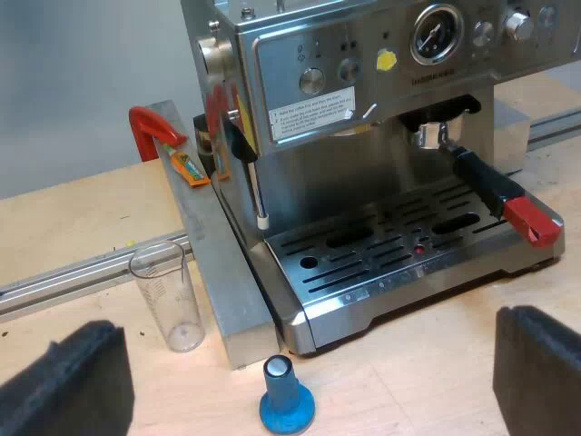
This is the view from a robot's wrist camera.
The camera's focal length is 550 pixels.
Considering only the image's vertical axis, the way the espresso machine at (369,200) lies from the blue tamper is up.
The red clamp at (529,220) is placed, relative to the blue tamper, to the right in this shot.
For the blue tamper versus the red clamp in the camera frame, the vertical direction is down.
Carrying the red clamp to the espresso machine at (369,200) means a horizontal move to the left in the frame.
